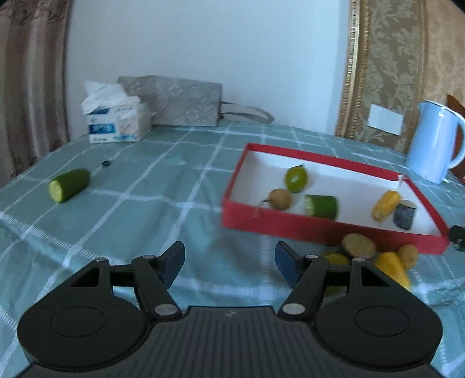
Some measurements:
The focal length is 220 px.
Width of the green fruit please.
The span of the green fruit from edge to edge is 0.034 m.
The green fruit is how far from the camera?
Measured from the camera, the green fruit is 0.277 m away.
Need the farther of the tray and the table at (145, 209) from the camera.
Comparing the tray with the table, the object at greater depth is the table.
